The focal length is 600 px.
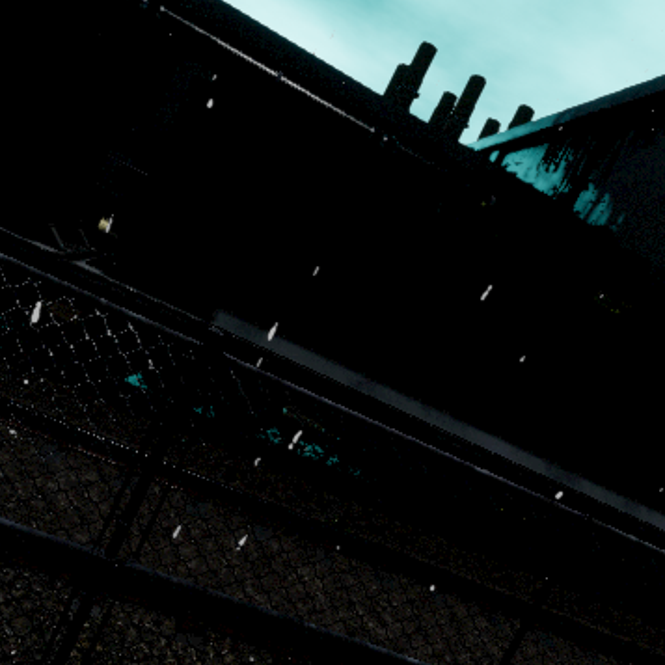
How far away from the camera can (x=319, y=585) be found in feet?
17.9

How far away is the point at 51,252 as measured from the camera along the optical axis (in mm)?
7070

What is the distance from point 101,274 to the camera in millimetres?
7262

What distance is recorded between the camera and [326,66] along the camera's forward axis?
2400 centimetres

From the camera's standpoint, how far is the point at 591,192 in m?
26.8

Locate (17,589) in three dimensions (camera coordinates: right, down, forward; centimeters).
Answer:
(-192, 157, 346)

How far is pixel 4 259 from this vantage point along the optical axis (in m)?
2.26

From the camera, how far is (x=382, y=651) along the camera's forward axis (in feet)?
9.50

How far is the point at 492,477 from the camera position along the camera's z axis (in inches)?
113

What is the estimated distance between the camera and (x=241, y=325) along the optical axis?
25.4 ft
